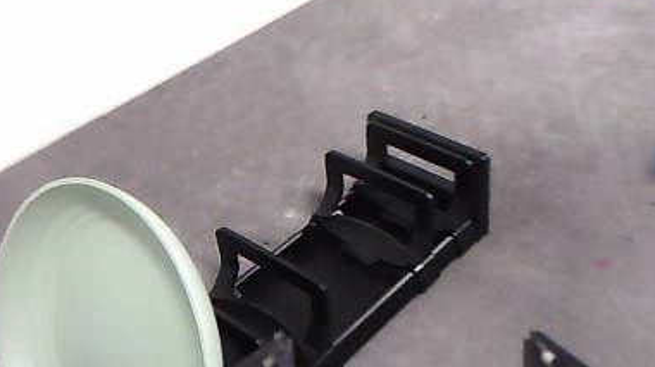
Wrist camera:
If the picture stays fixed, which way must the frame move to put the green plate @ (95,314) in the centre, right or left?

left

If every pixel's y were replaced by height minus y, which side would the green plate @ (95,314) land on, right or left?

left

